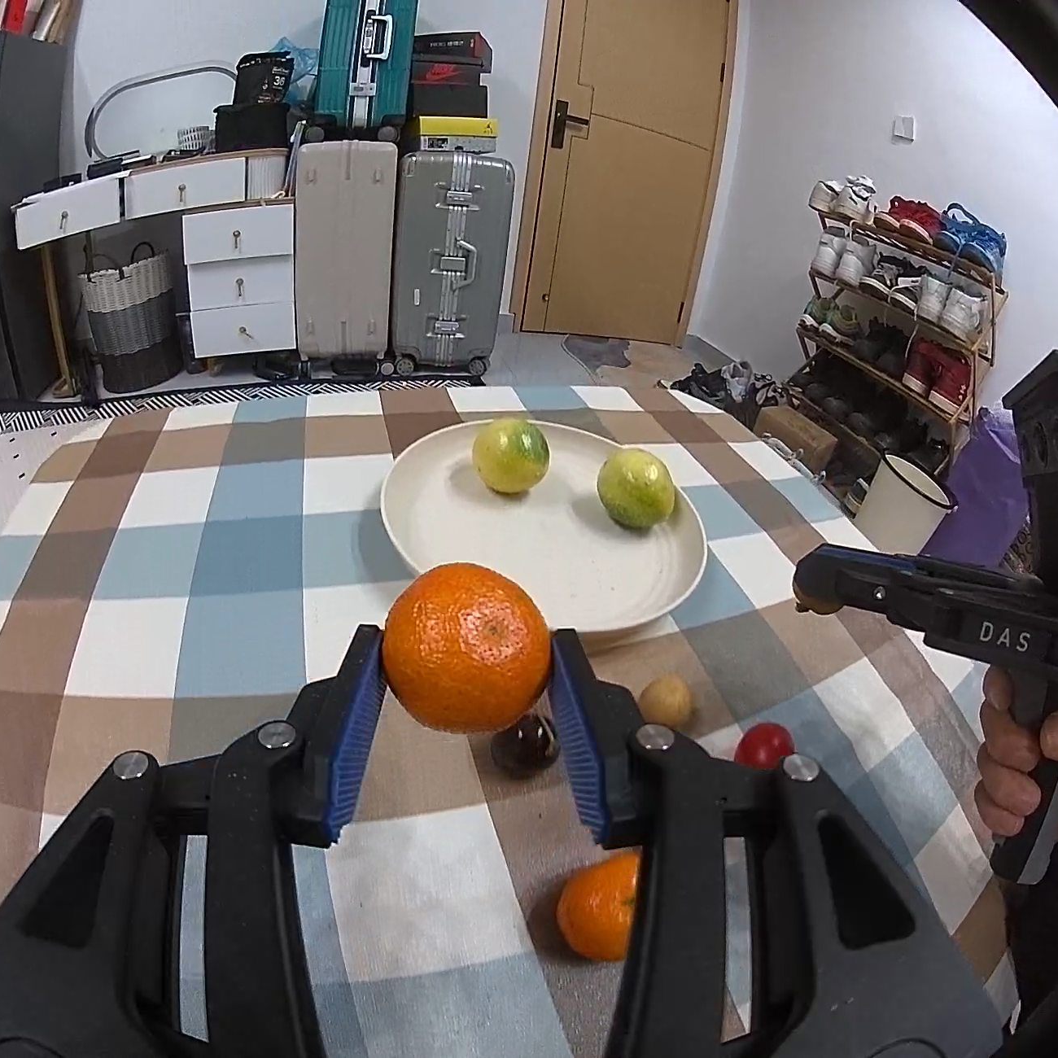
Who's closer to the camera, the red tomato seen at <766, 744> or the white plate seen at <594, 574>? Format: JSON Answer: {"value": "red tomato"}
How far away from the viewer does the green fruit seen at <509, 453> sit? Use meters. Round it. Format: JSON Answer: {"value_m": 0.38}
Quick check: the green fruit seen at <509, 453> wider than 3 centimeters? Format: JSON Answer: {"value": true}
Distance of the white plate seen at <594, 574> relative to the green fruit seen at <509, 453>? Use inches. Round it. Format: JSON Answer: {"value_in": 4}
